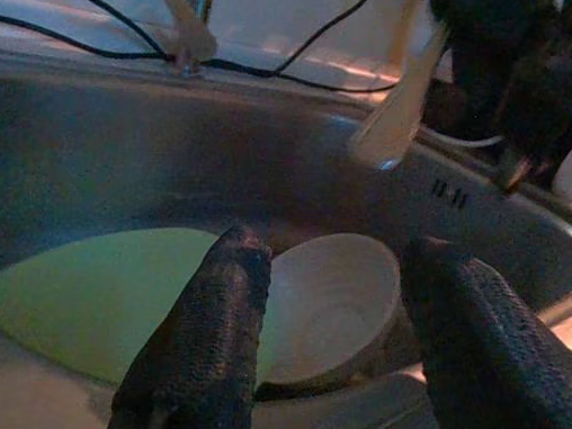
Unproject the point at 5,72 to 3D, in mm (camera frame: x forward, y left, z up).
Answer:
(351, 214, 108)

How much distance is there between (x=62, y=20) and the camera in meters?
0.441

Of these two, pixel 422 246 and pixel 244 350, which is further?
pixel 422 246

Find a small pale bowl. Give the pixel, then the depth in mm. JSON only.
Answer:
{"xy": [333, 310], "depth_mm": 419}

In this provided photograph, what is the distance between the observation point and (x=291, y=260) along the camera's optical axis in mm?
470

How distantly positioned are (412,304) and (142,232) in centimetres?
40.4

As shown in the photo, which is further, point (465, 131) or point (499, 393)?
point (465, 131)

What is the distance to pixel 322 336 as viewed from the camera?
15.74 inches

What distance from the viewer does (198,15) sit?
0.470m

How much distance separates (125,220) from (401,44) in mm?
522

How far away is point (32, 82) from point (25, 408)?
31.9 cm

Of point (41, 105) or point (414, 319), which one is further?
point (41, 105)

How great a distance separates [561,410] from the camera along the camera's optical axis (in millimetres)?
54

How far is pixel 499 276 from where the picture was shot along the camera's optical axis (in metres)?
0.076

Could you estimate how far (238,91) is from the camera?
1.657 ft

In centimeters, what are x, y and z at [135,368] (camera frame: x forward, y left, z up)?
(6.5, 2.1, -2.2)

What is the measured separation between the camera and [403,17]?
69.7 cm

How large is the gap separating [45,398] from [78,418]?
0.036 ft
